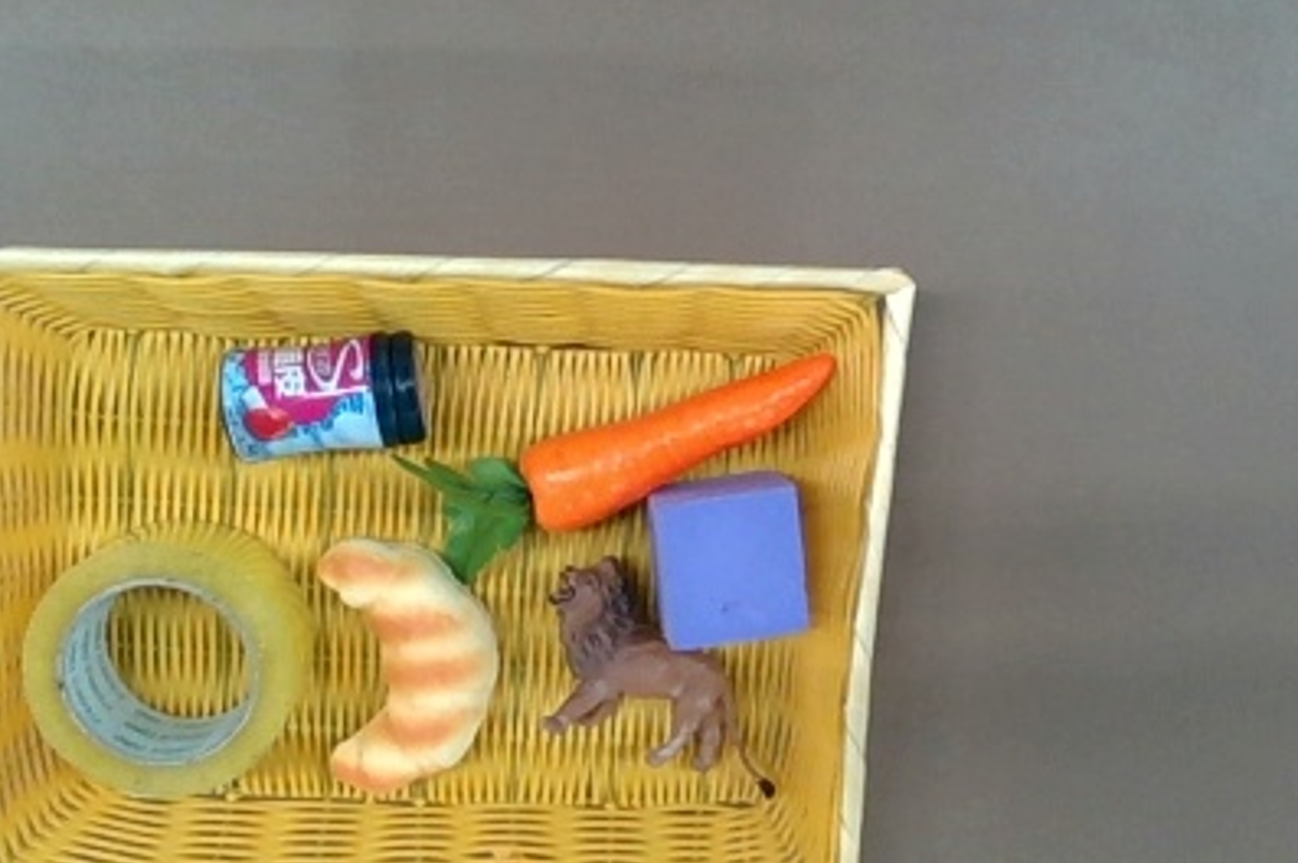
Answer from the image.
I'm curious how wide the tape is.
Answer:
about 11.5 centimeters
